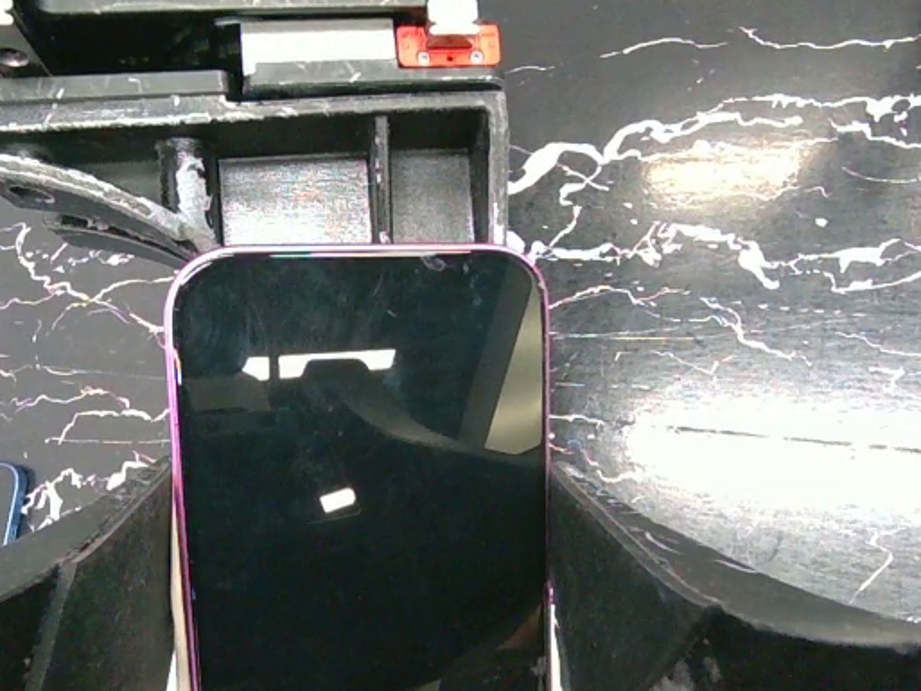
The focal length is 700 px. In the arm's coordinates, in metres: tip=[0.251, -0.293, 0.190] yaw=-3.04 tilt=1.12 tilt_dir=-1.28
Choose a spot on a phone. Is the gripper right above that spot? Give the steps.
Phone: at (359, 386)
Where the gripper would land: (376, 479)
Gap right in the image ≈ 0.007 m, ignoring height (the point only appears left of the landing spot because of the viewpoint)
Gap up in the image ≈ 0.014 m
Image right, in the arm's axes = (cos(yaw), sin(yaw)) = (cos(-3.04), sin(-3.04)) = (-0.995, -0.101)
Image up, in the arm's axes = (-sin(yaw), cos(yaw)) = (0.101, -0.995)
Move = gap right × image right + gap up × image up = 0.007 × (-0.995, -0.101) + 0.014 × (0.101, -0.995) = (-0.006, -0.015) m
Goal = tip + move = (0.251, -0.293) + (-0.006, -0.015) = (0.245, -0.308) m
Length of the move = √((-0.006)² + (-0.015)²) = 0.016 m
Lined up (within 0.02 m)? 0.016 < 0.02, so yes
